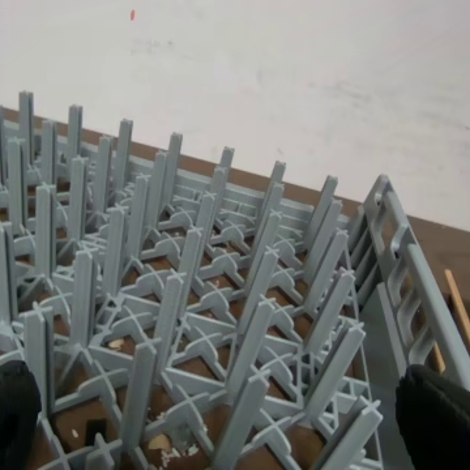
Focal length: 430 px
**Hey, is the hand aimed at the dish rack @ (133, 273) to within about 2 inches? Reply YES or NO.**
NO.

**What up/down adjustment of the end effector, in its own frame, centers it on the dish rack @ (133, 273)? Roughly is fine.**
0.11 meters down.

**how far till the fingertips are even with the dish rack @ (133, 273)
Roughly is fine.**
Around 0.24 meters.

